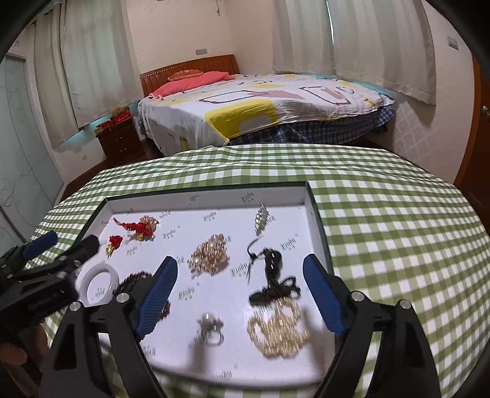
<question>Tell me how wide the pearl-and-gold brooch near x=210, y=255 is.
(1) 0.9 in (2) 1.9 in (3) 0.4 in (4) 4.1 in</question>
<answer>(2)</answer>
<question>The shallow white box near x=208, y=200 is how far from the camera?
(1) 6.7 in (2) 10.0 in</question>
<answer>(2)</answer>
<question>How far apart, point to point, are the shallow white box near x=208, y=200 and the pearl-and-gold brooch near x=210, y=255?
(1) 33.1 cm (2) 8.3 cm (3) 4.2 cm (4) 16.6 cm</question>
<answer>(2)</answer>
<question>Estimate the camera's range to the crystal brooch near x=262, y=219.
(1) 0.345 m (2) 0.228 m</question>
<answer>(2)</answer>
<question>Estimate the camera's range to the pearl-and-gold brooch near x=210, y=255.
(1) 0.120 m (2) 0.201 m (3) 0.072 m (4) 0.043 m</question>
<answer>(2)</answer>
